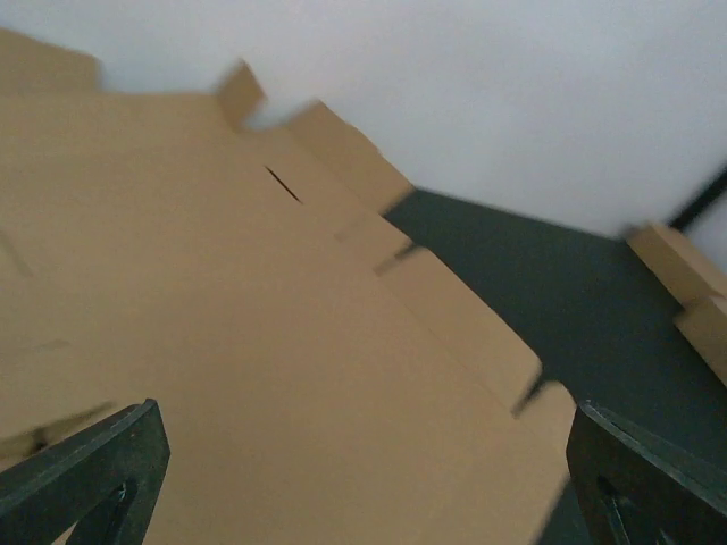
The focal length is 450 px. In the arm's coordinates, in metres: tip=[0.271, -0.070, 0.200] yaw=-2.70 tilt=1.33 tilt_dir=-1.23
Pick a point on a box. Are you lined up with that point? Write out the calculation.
Box: pixel (208, 267)
Going straight down, the gripper lands: below the image
Error right in the image ≈ -0.065 m
Error up in the image ≈ 0.225 m
Image right, in the arm's axes = (cos(yaw), sin(yaw)) = (cos(-2.70), sin(-2.70)) = (-0.904, -0.427)
Image up, in the arm's axes = (-sin(yaw), cos(yaw)) = (0.427, -0.904)
Move = error right × image right + error up × image up = -0.065 × (-0.904, -0.427) + 0.225 × (0.427, -0.904) = (0.155, -0.176) m
Goal = tip + move = (0.271, -0.070) + (0.155, -0.176) = (0.426, -0.246) m
Length of the move = √(0.155² + (-0.176)²) = 0.235 m
Lined up (within 0.02 m)? 0.235 ≥ 0.02, so no
